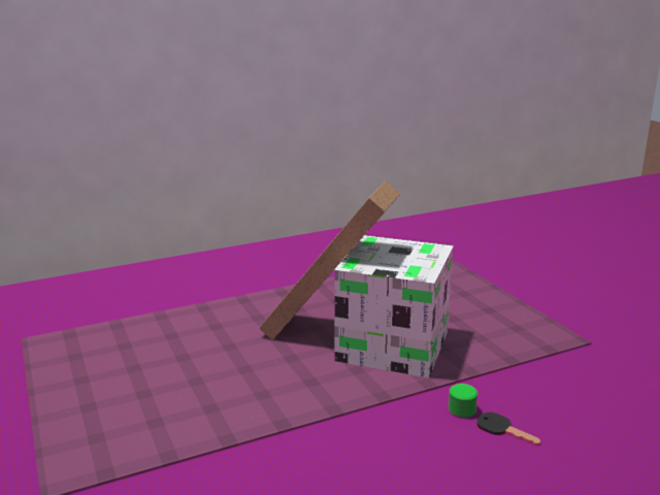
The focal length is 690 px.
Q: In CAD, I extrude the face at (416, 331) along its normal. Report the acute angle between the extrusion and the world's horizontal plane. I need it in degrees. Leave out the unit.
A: 0
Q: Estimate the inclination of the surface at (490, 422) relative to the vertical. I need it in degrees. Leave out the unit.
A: 88
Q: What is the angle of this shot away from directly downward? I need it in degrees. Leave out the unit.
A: 68
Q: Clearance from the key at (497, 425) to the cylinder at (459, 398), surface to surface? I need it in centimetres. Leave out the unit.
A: 0.7
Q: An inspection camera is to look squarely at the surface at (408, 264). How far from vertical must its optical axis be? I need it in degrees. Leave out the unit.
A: 0
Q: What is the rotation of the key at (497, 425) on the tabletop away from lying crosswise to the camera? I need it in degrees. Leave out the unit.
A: 41
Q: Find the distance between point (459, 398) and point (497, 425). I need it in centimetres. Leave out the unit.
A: 3.9
